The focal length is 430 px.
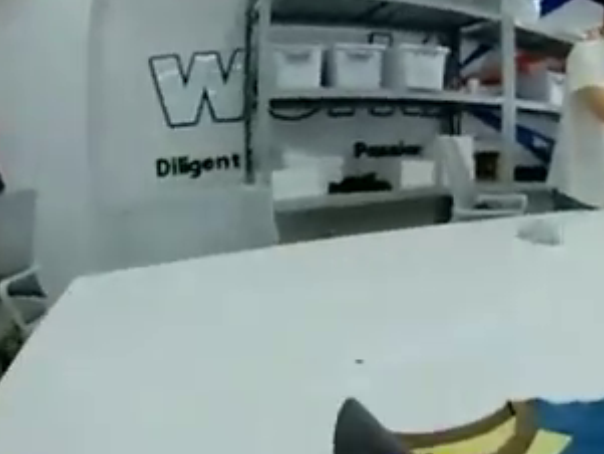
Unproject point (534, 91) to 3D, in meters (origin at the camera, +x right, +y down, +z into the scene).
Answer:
(1.636, -1.043, 2.677)

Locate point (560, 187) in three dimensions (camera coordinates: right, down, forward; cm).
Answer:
(96.7, -16.9, 140.1)

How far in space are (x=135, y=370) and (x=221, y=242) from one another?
64.2 centimetres

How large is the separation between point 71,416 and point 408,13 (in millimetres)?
2620

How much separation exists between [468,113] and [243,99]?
5.494 feet

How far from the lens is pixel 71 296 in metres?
0.78

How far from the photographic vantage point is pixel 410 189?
2.24 meters

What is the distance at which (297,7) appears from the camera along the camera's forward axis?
221.3cm

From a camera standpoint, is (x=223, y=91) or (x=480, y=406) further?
(x=223, y=91)

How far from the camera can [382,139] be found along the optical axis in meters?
2.88

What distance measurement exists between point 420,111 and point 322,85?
1.01 meters

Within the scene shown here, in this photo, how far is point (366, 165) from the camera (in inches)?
111.81

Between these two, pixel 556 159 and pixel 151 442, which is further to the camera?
pixel 556 159

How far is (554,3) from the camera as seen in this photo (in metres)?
3.07

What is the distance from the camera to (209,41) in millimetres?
2466

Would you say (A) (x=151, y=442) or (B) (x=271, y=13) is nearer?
(A) (x=151, y=442)

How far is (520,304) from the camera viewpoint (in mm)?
550

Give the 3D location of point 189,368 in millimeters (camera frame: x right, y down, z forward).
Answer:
(-138, 159, 470)

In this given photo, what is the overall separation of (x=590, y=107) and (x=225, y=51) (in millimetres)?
2086

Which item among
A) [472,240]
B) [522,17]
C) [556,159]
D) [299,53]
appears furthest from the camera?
[522,17]

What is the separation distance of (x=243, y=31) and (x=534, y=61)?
7.238 feet

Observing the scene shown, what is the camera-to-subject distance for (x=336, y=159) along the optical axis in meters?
2.44

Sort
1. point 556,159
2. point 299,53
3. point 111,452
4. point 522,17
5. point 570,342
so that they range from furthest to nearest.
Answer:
point 522,17, point 299,53, point 556,159, point 570,342, point 111,452
